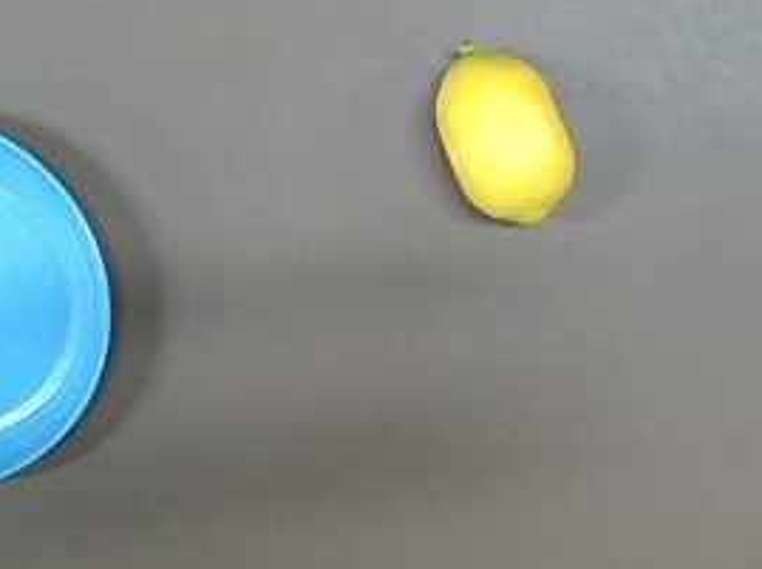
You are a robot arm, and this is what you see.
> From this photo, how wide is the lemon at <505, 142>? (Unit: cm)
I'd estimate 6 centimetres.
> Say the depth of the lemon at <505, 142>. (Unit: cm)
53 centimetres or so.
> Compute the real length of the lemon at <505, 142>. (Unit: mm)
Probably 94 millimetres.
